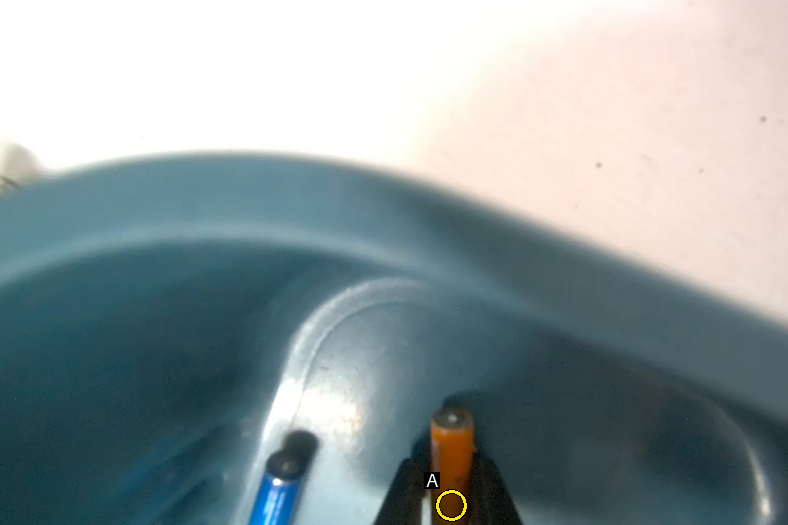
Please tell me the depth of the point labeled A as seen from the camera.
Roughly 8.7 cm
